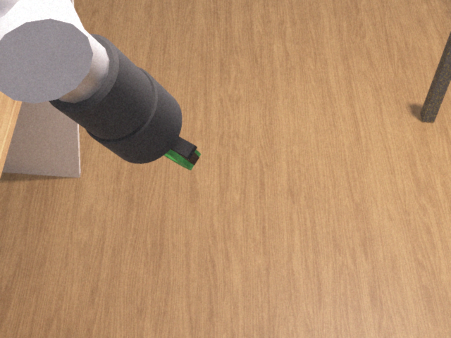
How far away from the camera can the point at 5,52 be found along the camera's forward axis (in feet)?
1.730

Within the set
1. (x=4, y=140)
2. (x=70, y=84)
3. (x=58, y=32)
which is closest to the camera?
(x=58, y=32)

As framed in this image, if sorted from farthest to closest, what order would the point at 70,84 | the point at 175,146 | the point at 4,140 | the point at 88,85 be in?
the point at 4,140, the point at 175,146, the point at 88,85, the point at 70,84

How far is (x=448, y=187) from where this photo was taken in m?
2.110

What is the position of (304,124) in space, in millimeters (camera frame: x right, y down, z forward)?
(225, -126, 2229)

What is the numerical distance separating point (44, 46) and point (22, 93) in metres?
0.042

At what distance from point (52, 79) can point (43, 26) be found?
0.047 meters

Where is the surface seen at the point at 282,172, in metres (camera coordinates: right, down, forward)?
(0.153, 0.010, 2.084)

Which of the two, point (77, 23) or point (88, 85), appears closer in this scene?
point (77, 23)

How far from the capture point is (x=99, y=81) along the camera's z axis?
614 mm

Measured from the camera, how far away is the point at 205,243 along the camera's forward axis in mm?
1886

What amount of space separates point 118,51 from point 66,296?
1203 mm

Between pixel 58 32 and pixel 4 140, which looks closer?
pixel 58 32

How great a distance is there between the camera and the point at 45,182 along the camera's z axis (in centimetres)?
197.3

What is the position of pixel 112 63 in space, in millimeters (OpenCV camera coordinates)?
(-90, -84, 622)

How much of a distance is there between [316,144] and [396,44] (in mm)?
596

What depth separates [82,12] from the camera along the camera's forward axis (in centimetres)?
250.2

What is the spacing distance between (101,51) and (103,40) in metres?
0.023

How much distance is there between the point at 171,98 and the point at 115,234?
3.944ft

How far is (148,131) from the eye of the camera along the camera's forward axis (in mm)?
680

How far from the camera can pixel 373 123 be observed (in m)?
2.265

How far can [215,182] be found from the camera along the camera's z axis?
2.033m
